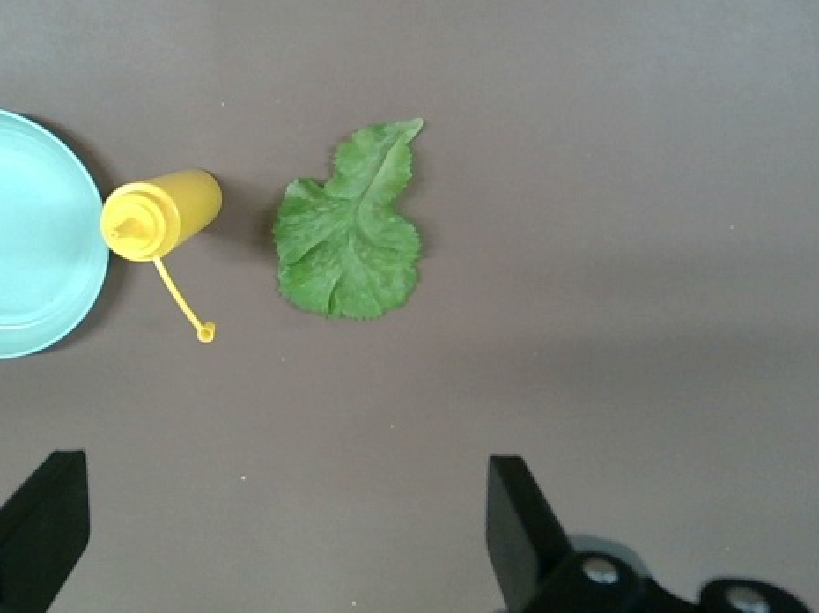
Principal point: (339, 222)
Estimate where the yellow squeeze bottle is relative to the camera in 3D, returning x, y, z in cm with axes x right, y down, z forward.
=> [-10.6, -0.4, 38.9]
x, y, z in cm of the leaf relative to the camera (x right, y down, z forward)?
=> [0.7, 2.2, 53.6]
